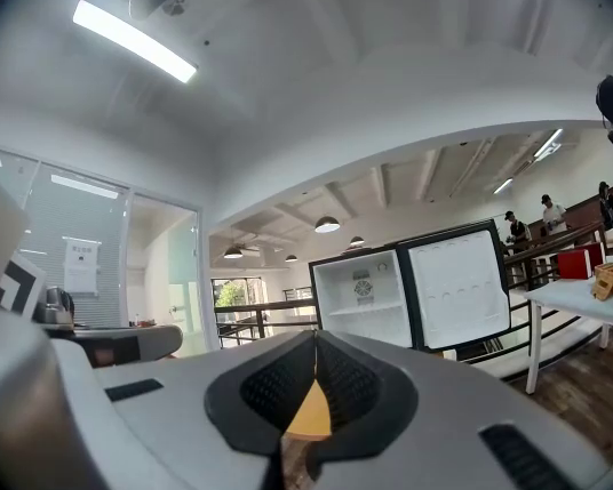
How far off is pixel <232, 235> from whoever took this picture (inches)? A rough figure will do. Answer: 211 in.
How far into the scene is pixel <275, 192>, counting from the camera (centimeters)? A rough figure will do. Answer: 186 cm.
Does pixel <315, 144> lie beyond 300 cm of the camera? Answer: No.
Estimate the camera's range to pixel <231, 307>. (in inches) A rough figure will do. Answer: 82 in.
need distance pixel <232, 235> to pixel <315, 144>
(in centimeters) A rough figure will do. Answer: 447 cm.
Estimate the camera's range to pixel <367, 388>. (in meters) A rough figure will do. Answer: 0.06 m.
